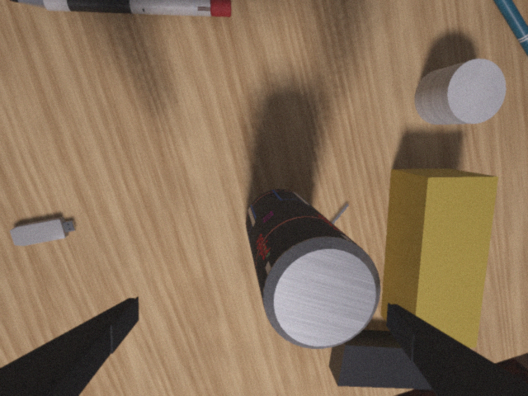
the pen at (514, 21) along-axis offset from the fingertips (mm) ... 143
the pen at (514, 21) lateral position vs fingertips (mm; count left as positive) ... -189
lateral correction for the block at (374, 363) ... right
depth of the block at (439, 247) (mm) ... 242
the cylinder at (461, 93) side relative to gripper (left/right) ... right
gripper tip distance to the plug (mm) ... 198
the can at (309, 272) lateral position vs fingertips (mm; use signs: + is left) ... -20
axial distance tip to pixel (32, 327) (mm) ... 124
